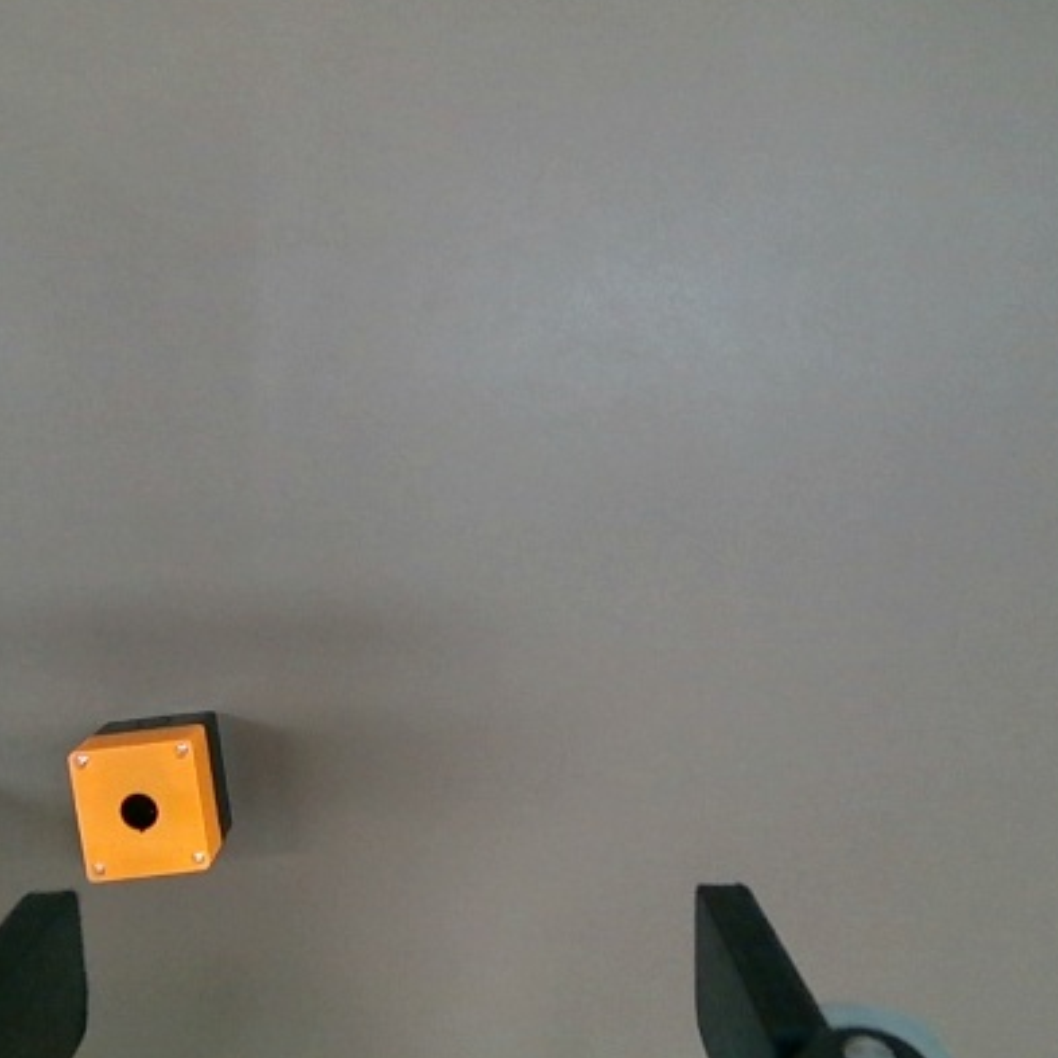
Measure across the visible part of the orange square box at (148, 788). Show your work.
Actual span ≈ 8.9 cm
Edge pixels: (139, 719), (161, 873)
Span in pixels = sqrt((161 - 139)^2 + (873 - 719)^2) = 156 px
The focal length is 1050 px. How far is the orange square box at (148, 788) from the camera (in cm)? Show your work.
Depth = focal length * actual span / span in pixels = 1050 * 8.9 / 156 = 59.9 cm
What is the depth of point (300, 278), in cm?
62.1
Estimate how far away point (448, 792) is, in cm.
65.0
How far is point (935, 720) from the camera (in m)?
0.645
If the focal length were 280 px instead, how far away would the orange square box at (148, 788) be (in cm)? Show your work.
Depth = focal length * actual span / span in pixels = 280 * 8.9 / 156 = 16.0 cm
